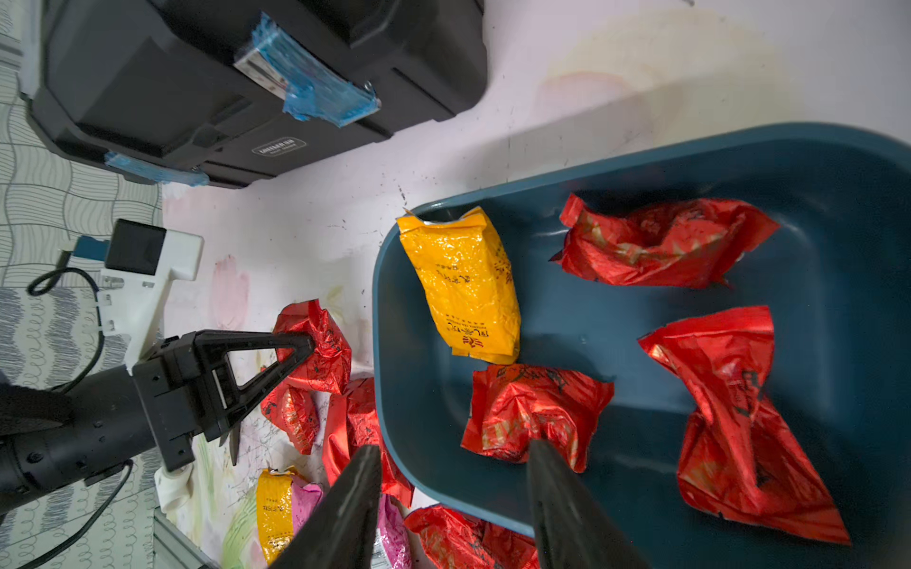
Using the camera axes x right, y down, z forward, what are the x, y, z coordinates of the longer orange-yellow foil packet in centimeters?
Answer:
(0.8, 0.7, 19.4)
